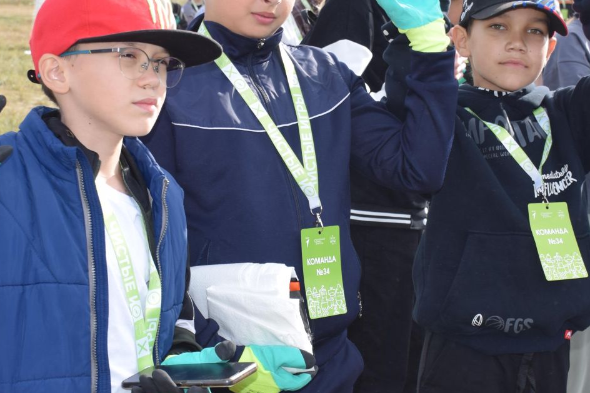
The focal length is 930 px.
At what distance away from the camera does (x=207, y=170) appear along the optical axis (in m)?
2.13

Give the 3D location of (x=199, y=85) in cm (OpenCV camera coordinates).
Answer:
(-22, -26, 216)

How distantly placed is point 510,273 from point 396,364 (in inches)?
40.8

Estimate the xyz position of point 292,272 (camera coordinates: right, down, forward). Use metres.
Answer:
(0.00, 0.16, 1.95)

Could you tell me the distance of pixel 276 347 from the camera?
75.1 inches

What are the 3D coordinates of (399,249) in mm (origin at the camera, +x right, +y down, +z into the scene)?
(372, 190, 3330)

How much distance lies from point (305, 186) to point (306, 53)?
1.32 ft

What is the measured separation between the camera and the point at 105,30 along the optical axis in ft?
5.99

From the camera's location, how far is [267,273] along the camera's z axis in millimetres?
1925

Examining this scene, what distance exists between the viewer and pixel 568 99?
2642 mm

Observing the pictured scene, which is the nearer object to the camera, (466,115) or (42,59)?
(42,59)

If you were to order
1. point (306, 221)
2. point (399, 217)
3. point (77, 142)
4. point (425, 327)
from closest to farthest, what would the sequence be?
point (77, 142), point (306, 221), point (425, 327), point (399, 217)

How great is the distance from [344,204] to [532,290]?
59cm

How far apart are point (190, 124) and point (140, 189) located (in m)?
0.23

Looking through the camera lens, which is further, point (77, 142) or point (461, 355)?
point (461, 355)

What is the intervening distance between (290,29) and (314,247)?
7.70 ft

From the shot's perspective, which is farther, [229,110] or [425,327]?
[425,327]

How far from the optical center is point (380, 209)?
10.9 ft

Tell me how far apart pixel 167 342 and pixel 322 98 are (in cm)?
72

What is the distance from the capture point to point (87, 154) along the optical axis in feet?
6.10

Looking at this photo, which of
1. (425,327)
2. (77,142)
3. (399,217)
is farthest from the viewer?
(399,217)

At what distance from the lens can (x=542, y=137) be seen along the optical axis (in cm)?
258

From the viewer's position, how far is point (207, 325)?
2177 mm
